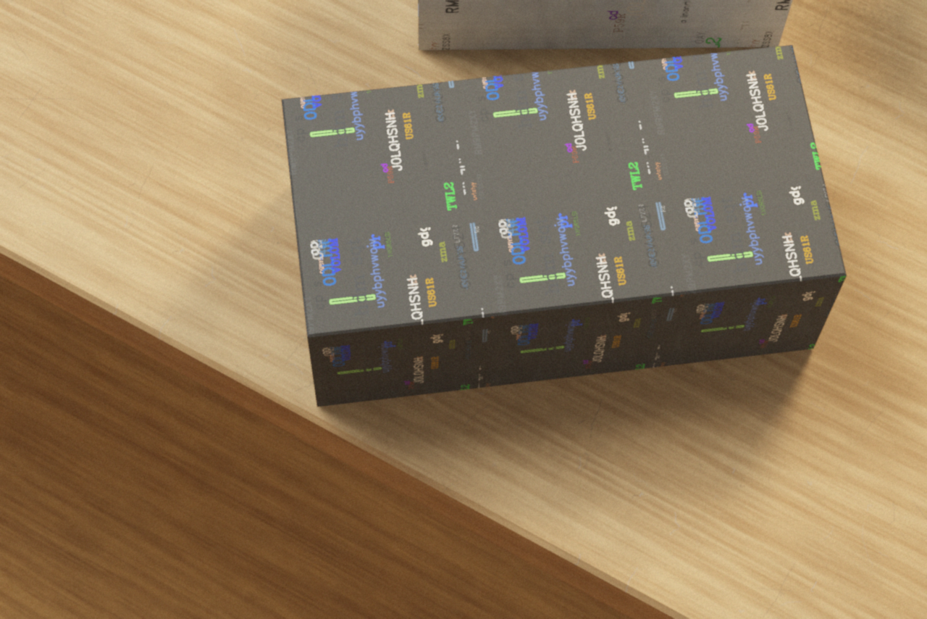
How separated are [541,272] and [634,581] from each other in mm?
114

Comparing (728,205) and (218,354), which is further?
(218,354)

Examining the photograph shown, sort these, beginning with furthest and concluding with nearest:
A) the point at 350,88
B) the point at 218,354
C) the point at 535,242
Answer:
the point at 350,88 > the point at 218,354 > the point at 535,242

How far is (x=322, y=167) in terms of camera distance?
0.676 meters

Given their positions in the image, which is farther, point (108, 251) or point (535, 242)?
point (108, 251)

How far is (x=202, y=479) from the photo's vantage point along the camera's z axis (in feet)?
4.509

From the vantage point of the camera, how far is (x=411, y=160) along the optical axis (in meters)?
0.677

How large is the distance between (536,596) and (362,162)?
716mm

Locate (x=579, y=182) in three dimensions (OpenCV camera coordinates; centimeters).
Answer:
(4.0, -4.4, 67.5)

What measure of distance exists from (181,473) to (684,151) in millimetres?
766

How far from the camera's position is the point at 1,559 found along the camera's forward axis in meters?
1.348

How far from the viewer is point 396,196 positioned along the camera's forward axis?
2.204 feet

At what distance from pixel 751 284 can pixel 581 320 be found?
5.8 centimetres

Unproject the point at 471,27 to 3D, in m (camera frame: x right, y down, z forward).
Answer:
(0.003, -0.108, 0.755)

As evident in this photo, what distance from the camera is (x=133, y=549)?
135.3 cm

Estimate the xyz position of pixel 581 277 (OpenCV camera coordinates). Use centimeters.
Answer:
(4.0, -1.1, 66.0)

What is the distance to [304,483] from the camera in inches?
54.12

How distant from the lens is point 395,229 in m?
0.666

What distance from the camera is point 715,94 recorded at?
2.264ft

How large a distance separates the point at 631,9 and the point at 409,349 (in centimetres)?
16.9

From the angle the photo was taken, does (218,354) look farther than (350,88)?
No

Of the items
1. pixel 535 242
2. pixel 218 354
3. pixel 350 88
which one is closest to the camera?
pixel 535 242

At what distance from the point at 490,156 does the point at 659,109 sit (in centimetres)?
6.2
